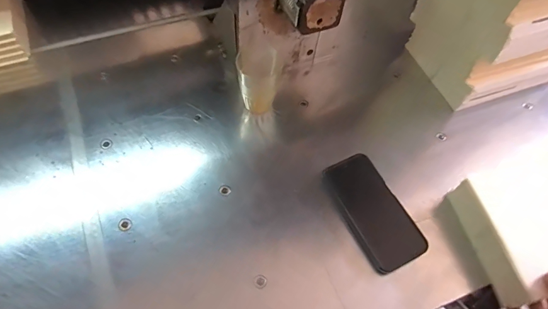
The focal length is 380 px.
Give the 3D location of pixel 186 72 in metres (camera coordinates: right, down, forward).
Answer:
(-0.177, -0.167, 0.779)

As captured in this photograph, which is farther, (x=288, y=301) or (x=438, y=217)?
(x=438, y=217)

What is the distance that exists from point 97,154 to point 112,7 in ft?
1.20

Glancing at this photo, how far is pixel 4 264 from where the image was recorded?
468mm

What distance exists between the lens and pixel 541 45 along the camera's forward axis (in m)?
0.54

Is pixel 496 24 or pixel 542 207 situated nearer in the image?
pixel 496 24

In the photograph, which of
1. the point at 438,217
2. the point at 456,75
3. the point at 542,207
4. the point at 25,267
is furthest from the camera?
the point at 542,207

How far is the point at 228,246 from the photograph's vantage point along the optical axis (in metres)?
0.50

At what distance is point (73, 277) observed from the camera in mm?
474

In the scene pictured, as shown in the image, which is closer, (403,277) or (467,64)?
(403,277)

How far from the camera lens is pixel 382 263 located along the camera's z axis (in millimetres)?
506

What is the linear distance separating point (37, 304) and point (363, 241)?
0.41 metres

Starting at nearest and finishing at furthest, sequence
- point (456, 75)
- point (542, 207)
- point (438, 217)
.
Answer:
point (438, 217) < point (456, 75) < point (542, 207)

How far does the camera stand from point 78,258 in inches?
19.08

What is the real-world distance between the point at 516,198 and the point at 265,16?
1.57m

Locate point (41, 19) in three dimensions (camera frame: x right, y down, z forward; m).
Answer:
(-0.433, -0.250, 0.715)

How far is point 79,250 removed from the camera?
490 millimetres

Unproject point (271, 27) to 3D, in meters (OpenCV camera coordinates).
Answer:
(-0.004, -0.186, 0.562)

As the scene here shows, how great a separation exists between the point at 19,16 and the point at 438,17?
0.67 m

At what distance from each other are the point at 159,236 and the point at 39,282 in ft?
0.48

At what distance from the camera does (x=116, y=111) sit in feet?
2.12

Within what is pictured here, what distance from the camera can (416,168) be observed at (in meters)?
0.77

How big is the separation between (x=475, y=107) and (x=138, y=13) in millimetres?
685
